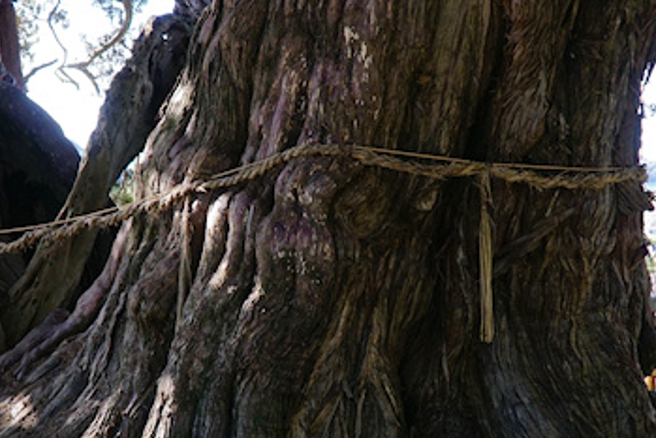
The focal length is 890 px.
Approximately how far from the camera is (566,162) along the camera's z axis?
371cm

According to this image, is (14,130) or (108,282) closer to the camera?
(108,282)

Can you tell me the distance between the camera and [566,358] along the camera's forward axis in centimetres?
375

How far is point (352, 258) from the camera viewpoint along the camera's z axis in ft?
11.1

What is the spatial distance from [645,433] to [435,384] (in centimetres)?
81

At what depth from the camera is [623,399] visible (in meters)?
3.70

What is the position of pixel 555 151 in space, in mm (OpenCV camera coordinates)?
(889, -268, 3692)

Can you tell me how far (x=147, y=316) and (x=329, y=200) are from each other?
2.85 feet

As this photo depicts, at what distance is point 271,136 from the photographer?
3545 mm

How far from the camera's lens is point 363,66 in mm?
3387

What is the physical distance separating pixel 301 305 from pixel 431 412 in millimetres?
853

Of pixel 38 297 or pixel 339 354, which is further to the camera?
pixel 38 297

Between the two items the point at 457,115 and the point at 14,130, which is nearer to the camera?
the point at 457,115

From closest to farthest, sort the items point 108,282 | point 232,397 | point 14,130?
1. point 232,397
2. point 108,282
3. point 14,130

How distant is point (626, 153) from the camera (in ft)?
12.8

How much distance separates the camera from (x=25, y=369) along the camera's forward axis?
3.91 metres

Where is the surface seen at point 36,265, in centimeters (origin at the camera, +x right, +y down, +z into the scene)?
(-151, 25, 448)

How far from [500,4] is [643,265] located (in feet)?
4.36

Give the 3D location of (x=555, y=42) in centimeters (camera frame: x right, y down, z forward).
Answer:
(87, -68, 361)

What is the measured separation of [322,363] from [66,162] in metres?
2.74

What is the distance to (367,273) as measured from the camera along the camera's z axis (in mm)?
3528

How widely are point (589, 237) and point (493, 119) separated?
62 centimetres

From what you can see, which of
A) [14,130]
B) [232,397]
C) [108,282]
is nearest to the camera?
[232,397]
